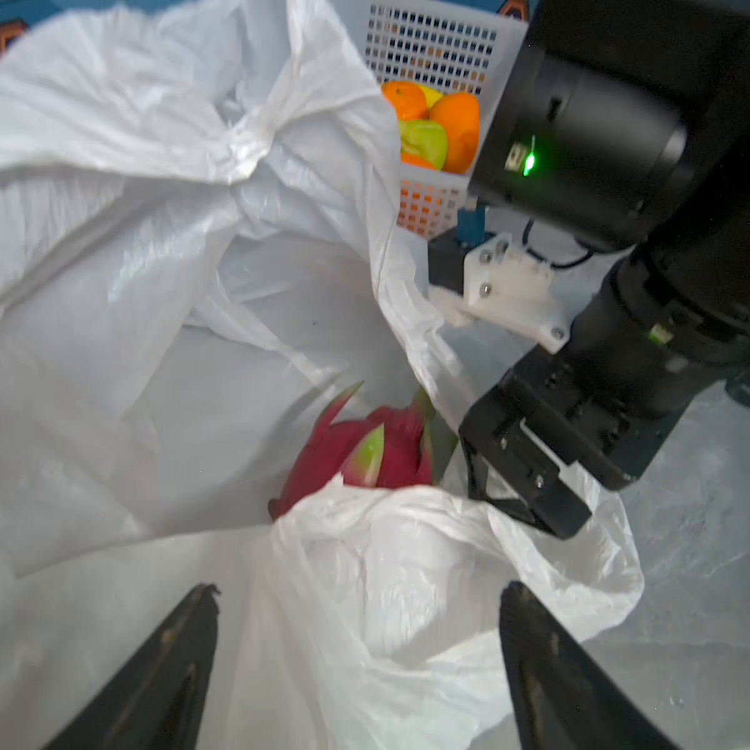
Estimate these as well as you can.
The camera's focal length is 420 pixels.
If the green fruit seen at x=422, y=136 and the dragon fruit seen at x=381, y=451 were towed in a line straight toward the camera, would the green fruit seen at x=422, y=136 be in front? Answer in JSON.
=> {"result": "no"}
If a rail moved the gripper sideways until it reached the green fruit seen at x=422, y=136, would it carry the gripper right or left in the camera image? Answer in JSON.
=> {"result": "right"}
Would the green fruit seen at x=422, y=136 need a longer hook than the dragon fruit seen at x=381, y=451 to pull it in to the camera? Answer in JSON.
=> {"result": "yes"}
